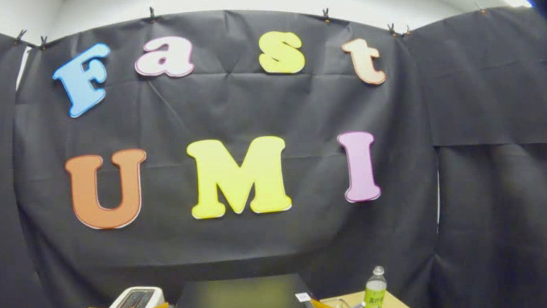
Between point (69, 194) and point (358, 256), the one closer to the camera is point (69, 194).
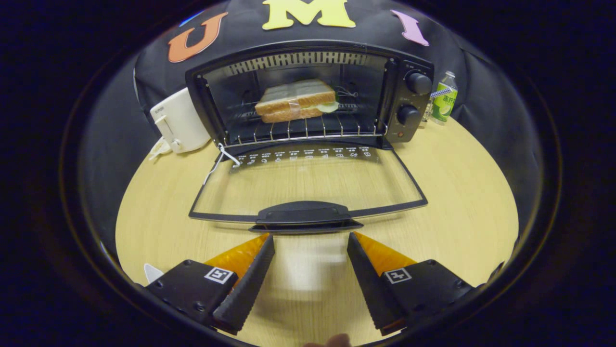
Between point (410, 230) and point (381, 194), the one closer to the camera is point (410, 230).
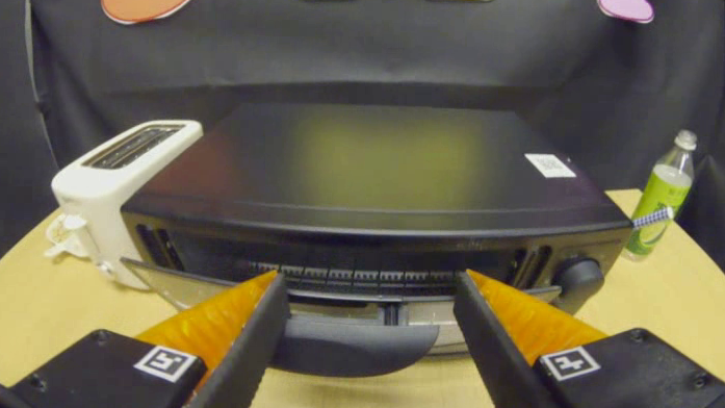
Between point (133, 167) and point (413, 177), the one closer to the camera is point (413, 177).
